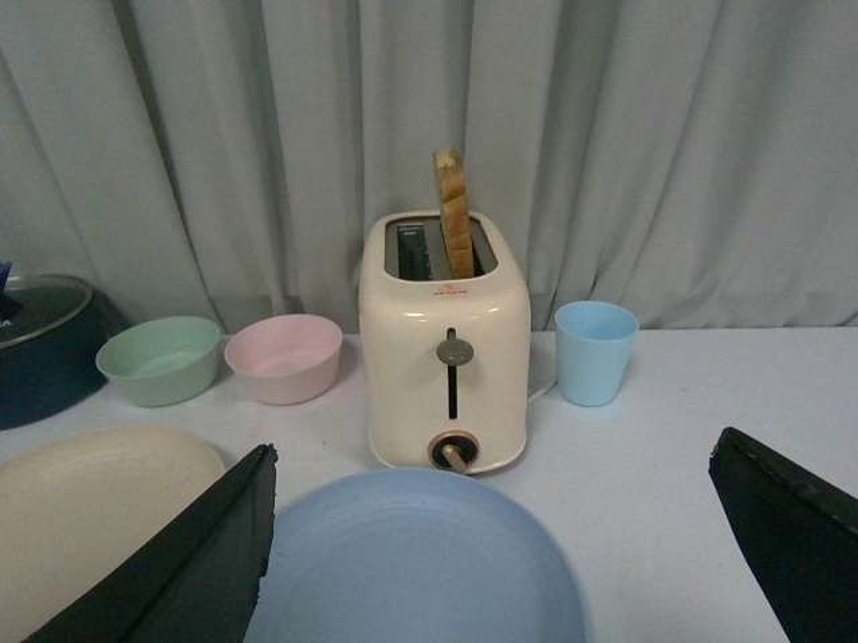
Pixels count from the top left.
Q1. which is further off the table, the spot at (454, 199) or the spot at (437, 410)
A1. The spot at (454, 199) is higher.

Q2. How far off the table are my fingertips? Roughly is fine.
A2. The drop is 0.26 m.

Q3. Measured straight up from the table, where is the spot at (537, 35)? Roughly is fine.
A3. It's 0.32 m up.

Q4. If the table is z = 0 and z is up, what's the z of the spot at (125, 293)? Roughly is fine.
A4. It's 0.07 m up.

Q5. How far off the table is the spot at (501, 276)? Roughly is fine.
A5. It's 0.16 m up.

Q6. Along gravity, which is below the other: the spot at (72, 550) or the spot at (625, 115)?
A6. The spot at (72, 550) is lower.

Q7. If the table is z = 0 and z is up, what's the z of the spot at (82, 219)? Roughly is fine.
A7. It's 0.16 m up.

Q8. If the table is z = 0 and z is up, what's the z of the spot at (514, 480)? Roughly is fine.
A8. It's 0.00 m up.

